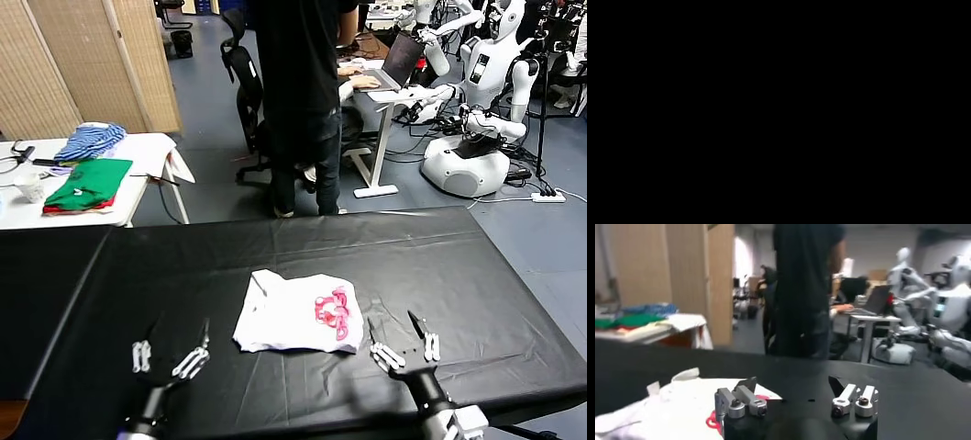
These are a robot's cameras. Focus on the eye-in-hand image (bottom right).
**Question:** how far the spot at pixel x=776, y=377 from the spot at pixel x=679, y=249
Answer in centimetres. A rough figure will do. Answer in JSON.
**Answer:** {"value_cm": 222}

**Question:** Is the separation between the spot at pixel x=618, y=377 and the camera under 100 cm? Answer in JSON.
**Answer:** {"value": true}

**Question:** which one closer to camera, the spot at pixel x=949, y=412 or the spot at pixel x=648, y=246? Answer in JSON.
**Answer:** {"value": "spot at pixel x=949, y=412"}

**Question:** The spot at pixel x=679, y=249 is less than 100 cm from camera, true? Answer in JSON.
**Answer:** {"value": false}

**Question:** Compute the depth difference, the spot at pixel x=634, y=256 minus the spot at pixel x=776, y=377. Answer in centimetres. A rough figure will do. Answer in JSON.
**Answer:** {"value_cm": 138}

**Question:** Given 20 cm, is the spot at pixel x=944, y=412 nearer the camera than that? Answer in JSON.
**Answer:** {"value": false}

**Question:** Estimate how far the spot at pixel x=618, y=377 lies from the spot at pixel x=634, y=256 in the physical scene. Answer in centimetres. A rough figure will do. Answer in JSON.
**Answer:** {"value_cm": 195}

